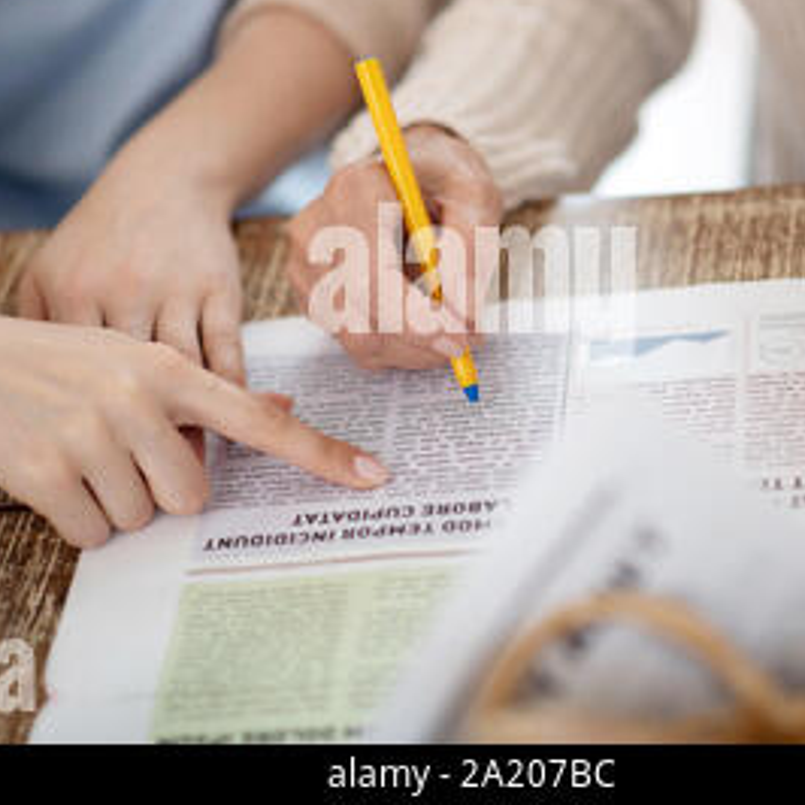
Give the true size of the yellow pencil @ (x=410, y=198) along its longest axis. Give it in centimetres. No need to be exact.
15 centimetres
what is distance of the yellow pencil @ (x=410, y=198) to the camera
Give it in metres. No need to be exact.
0.81 metres
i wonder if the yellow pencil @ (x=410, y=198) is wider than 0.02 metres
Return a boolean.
false
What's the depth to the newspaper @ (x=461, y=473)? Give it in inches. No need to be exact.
30 inches
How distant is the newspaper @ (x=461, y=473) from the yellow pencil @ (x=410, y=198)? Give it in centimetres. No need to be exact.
13 centimetres
